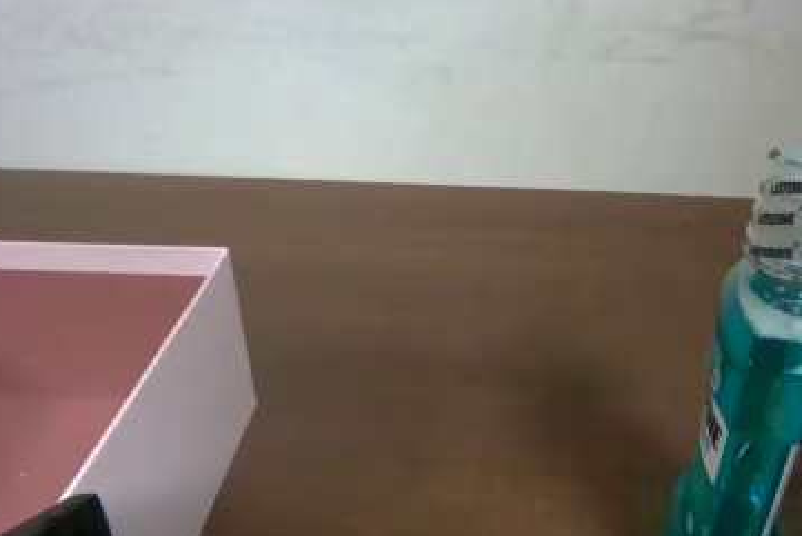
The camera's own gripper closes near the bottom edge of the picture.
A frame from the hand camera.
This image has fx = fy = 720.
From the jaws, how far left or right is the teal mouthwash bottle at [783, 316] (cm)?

9.1 centimeters to the right.

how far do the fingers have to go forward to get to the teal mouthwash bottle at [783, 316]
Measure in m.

About 0.108 meters.

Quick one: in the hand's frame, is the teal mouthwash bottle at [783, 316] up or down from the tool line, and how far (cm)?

2.5 centimeters down.

